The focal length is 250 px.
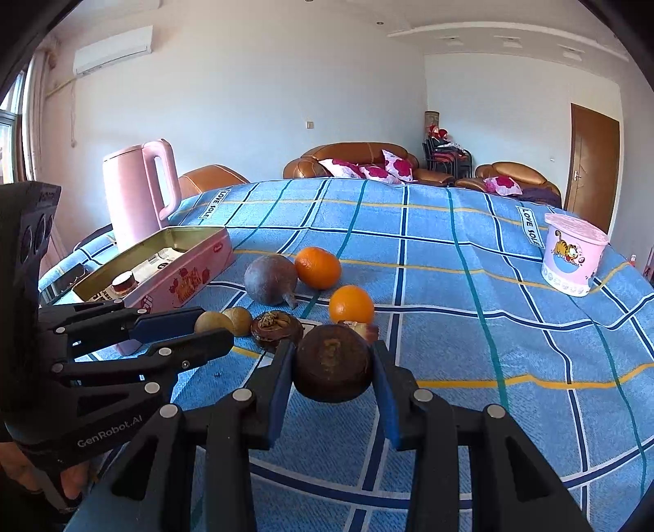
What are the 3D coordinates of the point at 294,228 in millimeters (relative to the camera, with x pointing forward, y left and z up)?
(382, 55, 83)

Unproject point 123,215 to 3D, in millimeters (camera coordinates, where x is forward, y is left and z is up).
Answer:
(365, 416, 134)

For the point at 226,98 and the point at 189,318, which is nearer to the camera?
the point at 189,318

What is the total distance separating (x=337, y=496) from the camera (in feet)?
0.297

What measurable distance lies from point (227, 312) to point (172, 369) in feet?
0.310

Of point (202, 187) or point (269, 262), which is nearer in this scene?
point (269, 262)

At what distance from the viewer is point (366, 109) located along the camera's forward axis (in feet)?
9.100

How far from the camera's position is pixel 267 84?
1.946m

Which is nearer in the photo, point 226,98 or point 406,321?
point 406,321

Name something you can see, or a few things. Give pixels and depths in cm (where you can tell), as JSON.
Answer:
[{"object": "pink kettle", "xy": [136, 192], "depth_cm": 36.3}, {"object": "pink cartoon tub", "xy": [572, 254]}, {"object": "dark brown round fruit", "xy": [333, 368], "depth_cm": 10.1}, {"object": "blue checked tablecloth", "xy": [469, 286], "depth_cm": 23.1}]

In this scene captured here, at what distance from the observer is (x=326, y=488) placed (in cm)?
9.5

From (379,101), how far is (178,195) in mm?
3533

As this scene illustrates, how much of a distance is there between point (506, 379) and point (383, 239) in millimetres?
245

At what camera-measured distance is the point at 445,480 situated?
0.039 m

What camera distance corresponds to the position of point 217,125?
6.138ft

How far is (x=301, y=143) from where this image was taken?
2.498m

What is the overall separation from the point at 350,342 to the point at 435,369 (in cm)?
8.6

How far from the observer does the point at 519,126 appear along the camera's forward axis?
2386 millimetres
